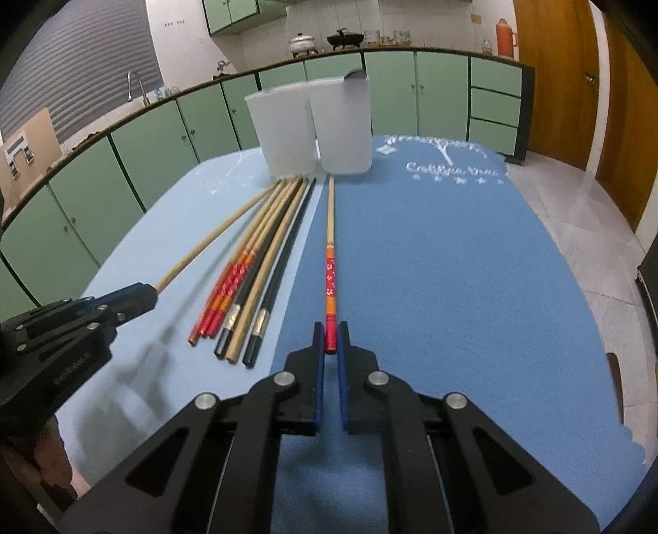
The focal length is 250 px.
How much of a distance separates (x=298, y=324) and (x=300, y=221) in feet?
0.380

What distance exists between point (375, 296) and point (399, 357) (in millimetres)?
48

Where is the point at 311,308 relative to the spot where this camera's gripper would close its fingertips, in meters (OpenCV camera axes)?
(-0.014, -0.010, 0.039)

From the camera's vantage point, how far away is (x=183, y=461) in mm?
38

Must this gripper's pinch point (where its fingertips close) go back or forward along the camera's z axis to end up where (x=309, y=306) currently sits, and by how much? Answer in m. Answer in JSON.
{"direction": "forward", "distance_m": 0.041}

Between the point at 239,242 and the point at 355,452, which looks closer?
the point at 355,452

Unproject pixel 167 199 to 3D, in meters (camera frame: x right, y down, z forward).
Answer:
(-0.287, -0.123, 0.366)

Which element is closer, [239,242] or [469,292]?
[469,292]

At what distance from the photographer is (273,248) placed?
0.211 meters

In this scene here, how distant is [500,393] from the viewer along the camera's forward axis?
0.346 feet

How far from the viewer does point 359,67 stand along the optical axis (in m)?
1.346

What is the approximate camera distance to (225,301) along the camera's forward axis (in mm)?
177

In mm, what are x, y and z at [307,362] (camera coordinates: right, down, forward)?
(-8, 34, 86)

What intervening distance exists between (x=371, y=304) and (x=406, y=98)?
1800mm

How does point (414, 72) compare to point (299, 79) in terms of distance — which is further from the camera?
point (299, 79)

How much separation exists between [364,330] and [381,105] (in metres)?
1.863

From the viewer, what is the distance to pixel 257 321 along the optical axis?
0.528 feet

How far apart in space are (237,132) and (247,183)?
173.8 cm

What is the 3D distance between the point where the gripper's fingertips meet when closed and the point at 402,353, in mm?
44

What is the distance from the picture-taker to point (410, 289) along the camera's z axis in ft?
0.550

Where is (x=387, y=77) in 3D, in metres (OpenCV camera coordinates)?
(0.396, -1.319, 1.331)

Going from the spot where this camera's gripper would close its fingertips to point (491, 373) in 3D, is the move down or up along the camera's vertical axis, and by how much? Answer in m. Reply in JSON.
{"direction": "down", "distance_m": 0.025}

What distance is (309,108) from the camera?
248 mm

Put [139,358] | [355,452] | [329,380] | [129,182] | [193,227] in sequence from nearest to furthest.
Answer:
[355,452] → [329,380] → [139,358] → [193,227] → [129,182]

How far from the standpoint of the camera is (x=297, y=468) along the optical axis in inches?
3.83

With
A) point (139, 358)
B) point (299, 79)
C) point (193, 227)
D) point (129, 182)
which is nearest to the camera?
point (139, 358)

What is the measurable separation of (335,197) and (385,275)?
4.82 inches
